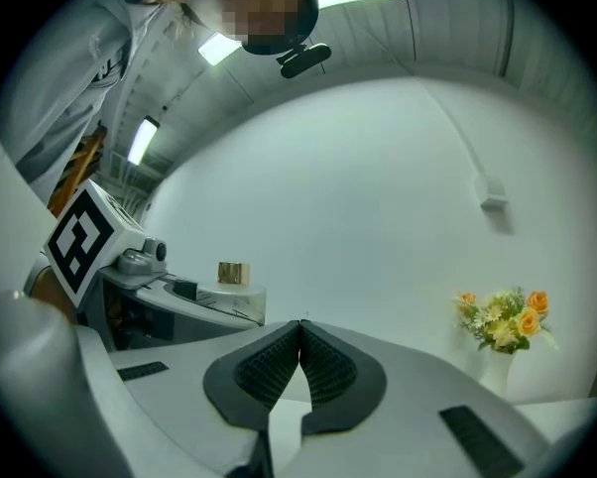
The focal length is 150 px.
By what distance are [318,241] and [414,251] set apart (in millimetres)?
253

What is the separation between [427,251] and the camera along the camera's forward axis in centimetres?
29.5

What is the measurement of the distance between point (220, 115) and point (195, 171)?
29.78 inches

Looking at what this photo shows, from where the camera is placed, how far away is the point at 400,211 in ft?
1.151

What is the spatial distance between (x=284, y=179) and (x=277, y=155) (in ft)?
0.562

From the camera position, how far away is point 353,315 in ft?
1.074

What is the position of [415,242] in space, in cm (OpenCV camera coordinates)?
(28.8, 0.7, 31.5)

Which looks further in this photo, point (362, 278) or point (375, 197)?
point (375, 197)

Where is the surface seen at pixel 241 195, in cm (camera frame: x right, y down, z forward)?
(-26.1, -19.8, 65.3)

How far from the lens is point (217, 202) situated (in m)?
0.733

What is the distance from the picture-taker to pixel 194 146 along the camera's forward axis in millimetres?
1438

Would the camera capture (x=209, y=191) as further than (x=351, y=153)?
Yes

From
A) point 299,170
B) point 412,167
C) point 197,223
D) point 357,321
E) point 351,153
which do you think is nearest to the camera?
point 357,321

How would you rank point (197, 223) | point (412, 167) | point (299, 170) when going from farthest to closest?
1. point (197, 223)
2. point (299, 170)
3. point (412, 167)

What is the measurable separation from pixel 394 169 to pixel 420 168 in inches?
3.35

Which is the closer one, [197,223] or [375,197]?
[375,197]

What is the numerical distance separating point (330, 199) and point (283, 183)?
21.3 cm

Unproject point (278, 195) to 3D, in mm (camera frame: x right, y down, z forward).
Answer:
(-77, -162, 550)

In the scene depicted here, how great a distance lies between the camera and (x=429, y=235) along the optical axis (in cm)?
30.2

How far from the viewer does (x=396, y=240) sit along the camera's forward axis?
0.337 metres

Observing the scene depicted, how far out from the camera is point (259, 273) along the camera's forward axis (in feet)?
1.582

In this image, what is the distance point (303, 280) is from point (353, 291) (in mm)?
137

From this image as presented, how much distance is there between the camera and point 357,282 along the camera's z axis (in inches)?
13.73
